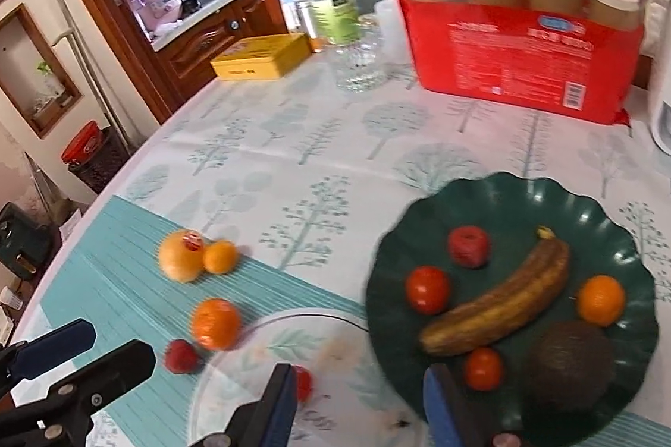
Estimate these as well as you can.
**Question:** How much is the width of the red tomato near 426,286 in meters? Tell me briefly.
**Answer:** roughly 0.034 meters

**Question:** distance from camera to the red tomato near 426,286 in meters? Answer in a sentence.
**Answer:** It's 0.269 meters away.

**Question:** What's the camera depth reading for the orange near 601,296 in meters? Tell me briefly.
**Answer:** 0.225 meters, roughly.

